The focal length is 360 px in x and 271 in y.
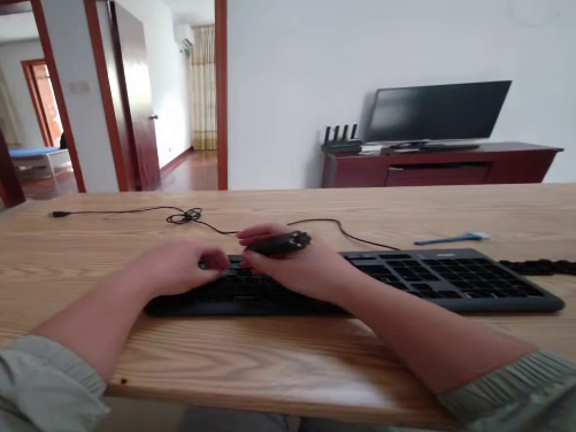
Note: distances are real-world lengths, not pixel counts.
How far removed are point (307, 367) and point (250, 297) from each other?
116mm

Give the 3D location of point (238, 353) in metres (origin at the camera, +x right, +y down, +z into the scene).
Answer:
(-0.042, 0.167, 0.317)

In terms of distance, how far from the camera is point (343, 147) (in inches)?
103.85

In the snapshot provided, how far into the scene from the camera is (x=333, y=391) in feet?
0.97

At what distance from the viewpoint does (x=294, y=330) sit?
0.36 m

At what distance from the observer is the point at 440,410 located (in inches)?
11.61

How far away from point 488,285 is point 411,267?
0.242ft

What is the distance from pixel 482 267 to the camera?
20.42 inches

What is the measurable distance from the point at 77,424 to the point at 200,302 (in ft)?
0.66

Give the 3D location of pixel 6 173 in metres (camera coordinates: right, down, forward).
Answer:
(-2.343, -0.524, 2.531)

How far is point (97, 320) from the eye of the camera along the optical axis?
0.26 metres

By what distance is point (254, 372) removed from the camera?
0.30 metres

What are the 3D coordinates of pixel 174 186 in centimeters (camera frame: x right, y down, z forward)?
(-140.5, -50.7, 438.4)

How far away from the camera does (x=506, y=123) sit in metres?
2.73

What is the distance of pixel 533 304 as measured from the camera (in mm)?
452
